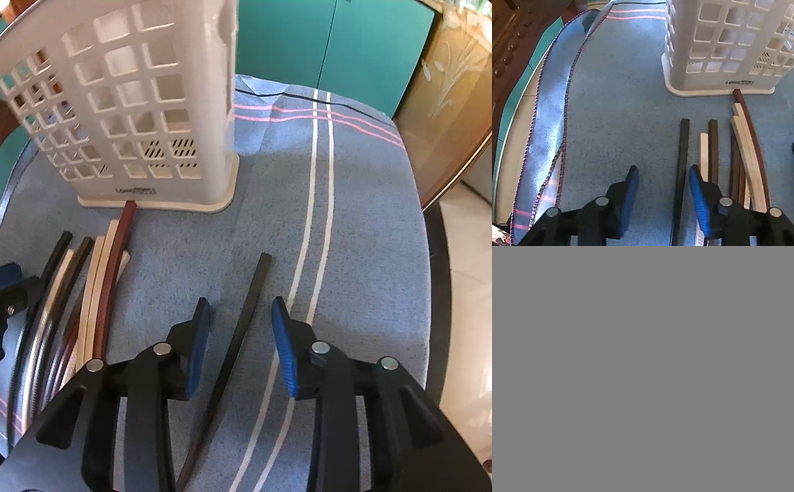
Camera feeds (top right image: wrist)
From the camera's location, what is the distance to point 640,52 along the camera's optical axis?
0.569 ft

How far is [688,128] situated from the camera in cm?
13.9

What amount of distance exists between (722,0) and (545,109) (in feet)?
0.57

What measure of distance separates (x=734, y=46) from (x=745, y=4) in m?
0.04

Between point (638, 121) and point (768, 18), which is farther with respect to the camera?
point (638, 121)

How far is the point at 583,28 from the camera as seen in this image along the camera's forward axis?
19.9 cm

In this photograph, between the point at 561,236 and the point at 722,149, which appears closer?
the point at 561,236

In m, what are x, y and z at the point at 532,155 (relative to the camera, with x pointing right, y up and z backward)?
(-0.105, -0.029, -0.132)

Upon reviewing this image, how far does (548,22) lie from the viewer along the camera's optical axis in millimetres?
125

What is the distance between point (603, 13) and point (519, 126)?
27.66 inches

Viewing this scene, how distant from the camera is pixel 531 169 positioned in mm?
126

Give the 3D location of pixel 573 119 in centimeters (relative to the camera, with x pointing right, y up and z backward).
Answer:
(-6.0, 0.3, -13.6)

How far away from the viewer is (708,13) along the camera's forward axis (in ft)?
0.26

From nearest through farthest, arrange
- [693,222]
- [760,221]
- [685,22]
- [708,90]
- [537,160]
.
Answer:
[760,221] → [685,22] → [693,222] → [537,160] → [708,90]

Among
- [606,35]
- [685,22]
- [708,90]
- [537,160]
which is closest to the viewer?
[685,22]

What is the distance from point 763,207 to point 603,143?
144 millimetres

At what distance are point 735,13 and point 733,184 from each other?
125 millimetres

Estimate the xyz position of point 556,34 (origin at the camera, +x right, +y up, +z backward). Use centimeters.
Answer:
(-53.2, 52.2, -80.2)

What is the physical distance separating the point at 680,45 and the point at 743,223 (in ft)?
0.37

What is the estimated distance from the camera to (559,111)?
0.15 metres

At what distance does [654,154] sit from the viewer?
0.13 metres

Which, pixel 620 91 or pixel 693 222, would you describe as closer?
pixel 693 222

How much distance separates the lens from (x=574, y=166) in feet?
0.40
